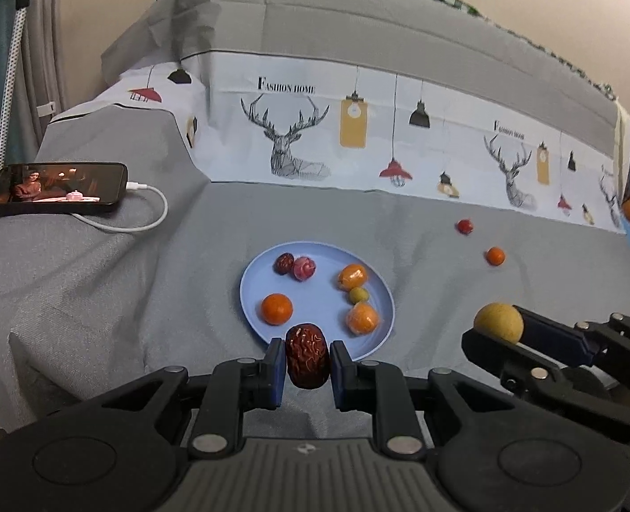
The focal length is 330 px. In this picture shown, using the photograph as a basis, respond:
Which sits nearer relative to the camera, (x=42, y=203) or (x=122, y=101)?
(x=42, y=203)

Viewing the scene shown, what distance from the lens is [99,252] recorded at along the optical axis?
0.25m

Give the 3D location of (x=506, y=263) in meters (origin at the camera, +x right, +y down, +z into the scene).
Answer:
(0.391, 0.013, 0.596)

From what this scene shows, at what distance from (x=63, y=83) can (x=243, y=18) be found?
0.64 m

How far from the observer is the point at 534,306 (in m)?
0.52

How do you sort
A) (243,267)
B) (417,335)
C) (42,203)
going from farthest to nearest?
(243,267) → (417,335) → (42,203)

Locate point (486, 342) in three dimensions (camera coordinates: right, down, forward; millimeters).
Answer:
(82, 41, 138)

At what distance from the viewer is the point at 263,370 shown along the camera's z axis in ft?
0.34

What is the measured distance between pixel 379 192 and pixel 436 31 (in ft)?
1.54

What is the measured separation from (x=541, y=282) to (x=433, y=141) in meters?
0.42

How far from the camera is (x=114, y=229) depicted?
272mm

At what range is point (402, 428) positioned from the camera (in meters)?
0.07

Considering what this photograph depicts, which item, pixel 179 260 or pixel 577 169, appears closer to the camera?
pixel 179 260

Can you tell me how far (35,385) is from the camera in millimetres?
173

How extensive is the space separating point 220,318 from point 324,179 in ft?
1.32

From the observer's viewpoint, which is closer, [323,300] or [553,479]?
[553,479]

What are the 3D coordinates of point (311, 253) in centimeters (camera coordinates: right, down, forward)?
(-0.6, -0.3, 49.5)

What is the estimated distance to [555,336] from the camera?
13.5 centimetres

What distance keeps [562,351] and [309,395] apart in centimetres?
27.1

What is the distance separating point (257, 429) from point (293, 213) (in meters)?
0.38

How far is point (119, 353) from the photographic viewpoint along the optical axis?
23.4 cm

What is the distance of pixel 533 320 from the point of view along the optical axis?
14.7 cm

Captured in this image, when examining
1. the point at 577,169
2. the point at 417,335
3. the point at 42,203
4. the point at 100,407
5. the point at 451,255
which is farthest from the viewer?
the point at 577,169
